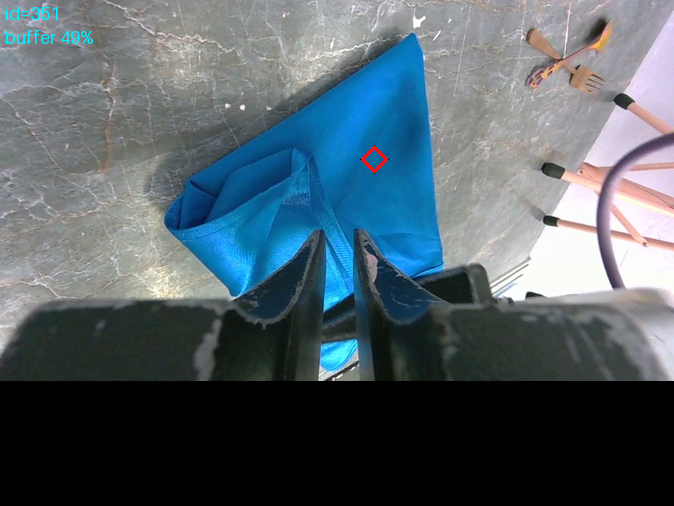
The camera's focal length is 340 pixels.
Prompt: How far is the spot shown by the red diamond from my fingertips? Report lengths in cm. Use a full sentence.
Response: Distance from the claw tips to the spot shown by the red diamond is estimated at 9.1 centimeters.

